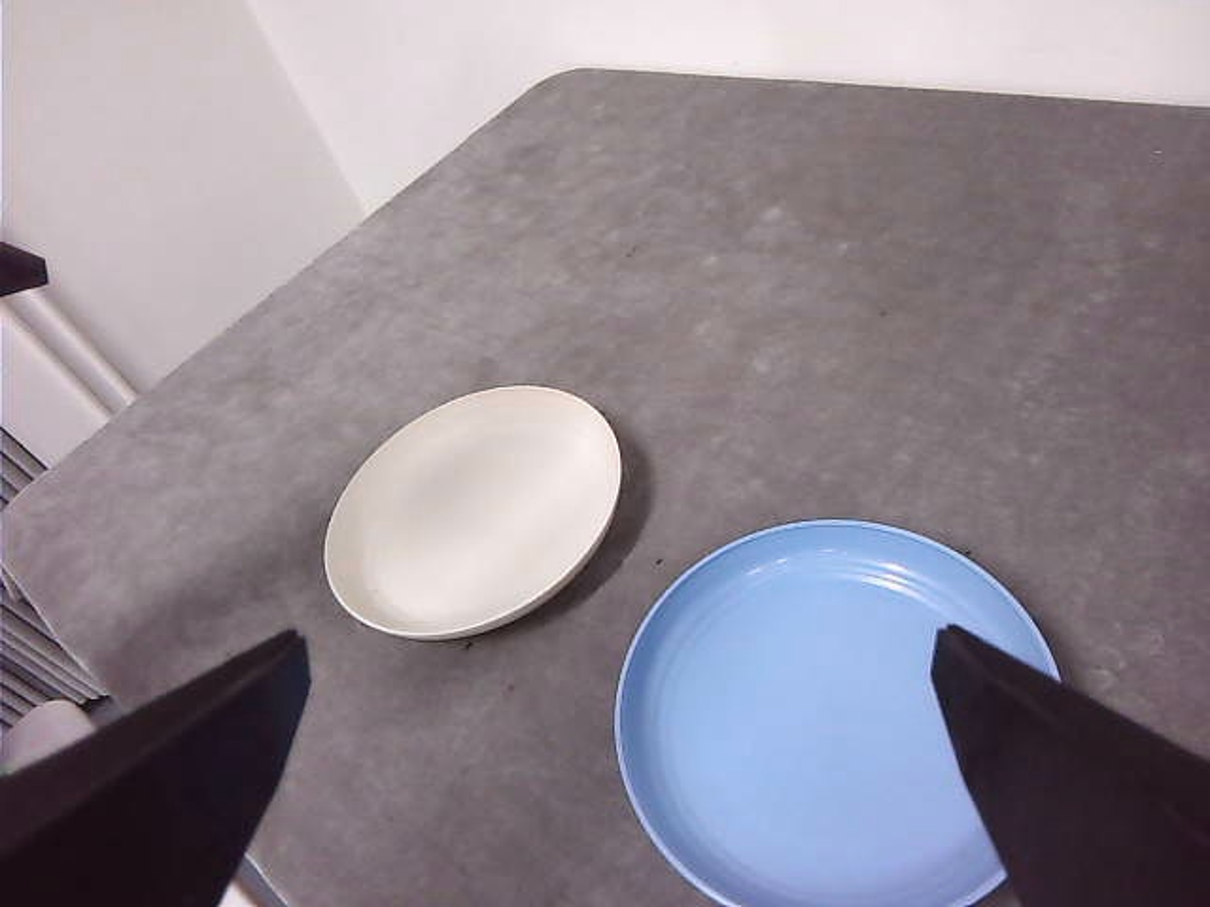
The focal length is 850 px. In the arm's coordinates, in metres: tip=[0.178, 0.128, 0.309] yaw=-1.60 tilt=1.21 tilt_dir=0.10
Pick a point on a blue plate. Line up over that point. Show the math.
Blue plate: at (791, 775)
Where the gripper would land: below the picture
Offset right in the picture ≈ -0.010 m
Offset up in the picture ≈ 0.117 m
Picture right, in the arm's axes = (cos(yaw), sin(yaw)) = (cos(-1.60), sin(-1.60)) = (-0.029, -1.000)
Picture up, in the arm's axes = (-sin(yaw), cos(yaw)) = (1.000, -0.029)
Move = offset right × picture right + offset up × picture up = -0.010 × (-0.029, -1.000) + 0.117 × (1.000, -0.029) = (0.117, 0.007) m
New position = tip + move = (0.178, 0.128) + (0.117, 0.007) = (0.295, 0.135) m
Distance to move = √(0.117² + 0.007²) = 0.117 m
Lined up already (within 0.02 m)? 0.117 ≥ 0.02, so no
